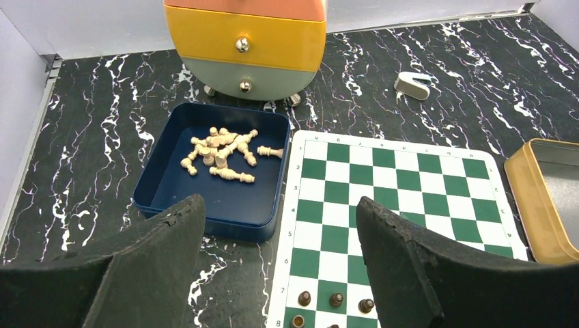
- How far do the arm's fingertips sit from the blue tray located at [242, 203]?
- 28.7 centimetres
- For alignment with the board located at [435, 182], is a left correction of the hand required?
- no
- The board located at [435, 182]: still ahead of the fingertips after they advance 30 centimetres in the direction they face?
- no
